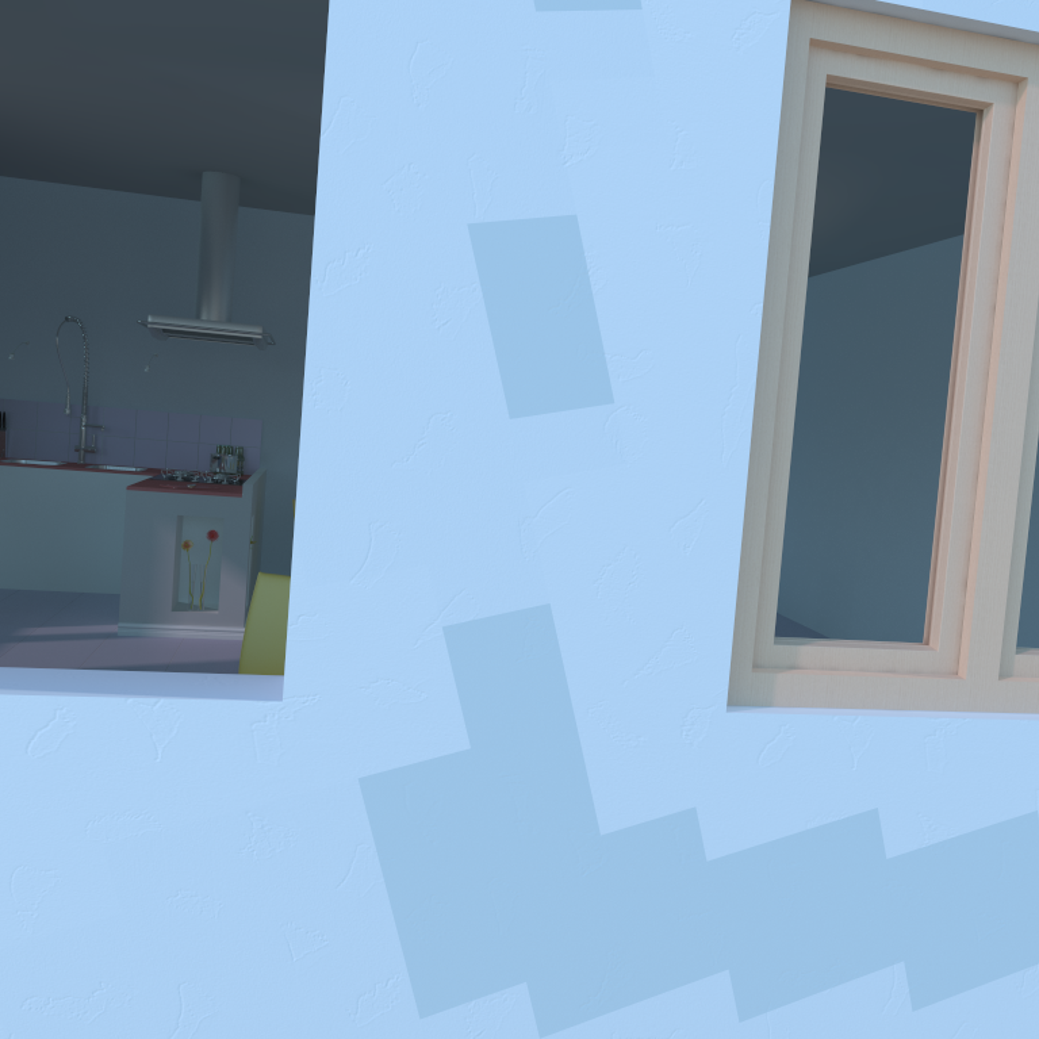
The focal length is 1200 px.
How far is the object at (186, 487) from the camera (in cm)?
626.1
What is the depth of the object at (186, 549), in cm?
613.6
